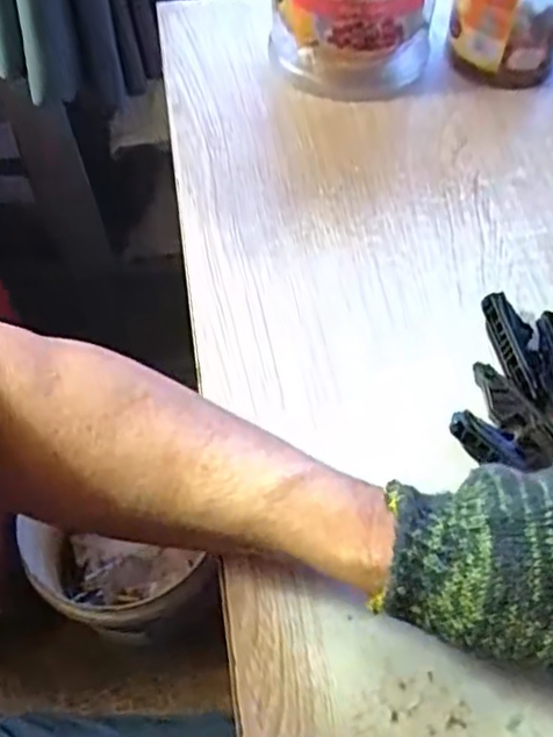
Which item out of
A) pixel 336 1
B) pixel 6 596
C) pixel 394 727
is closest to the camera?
pixel 394 727

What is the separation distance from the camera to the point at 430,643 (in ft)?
1.10

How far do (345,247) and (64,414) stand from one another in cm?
23.4

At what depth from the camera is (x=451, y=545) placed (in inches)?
10.98

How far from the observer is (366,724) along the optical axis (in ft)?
1.03

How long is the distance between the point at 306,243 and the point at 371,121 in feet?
0.44

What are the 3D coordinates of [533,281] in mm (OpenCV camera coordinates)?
(161, -53, 465)

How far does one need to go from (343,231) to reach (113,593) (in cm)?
72.2

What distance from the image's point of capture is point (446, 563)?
0.28 m

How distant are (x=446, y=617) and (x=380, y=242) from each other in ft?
0.91

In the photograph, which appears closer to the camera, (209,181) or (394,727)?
(394,727)

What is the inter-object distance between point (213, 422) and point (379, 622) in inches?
4.95

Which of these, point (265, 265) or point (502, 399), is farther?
point (265, 265)

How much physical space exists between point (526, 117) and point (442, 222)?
127 millimetres

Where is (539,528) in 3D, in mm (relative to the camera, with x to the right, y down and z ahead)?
(99, 60, 267)

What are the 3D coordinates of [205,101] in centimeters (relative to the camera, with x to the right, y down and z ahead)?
(-5.0, -18.6, 54.8)

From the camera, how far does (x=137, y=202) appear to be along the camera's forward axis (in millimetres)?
1392

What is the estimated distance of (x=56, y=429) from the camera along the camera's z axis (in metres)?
0.32

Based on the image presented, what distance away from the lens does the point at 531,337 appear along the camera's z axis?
426 mm

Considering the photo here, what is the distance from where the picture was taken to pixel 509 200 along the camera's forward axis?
1.644 ft

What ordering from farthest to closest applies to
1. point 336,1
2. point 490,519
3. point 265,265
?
point 336,1 > point 265,265 > point 490,519

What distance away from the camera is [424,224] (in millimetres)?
495

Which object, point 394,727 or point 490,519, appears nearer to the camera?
point 490,519
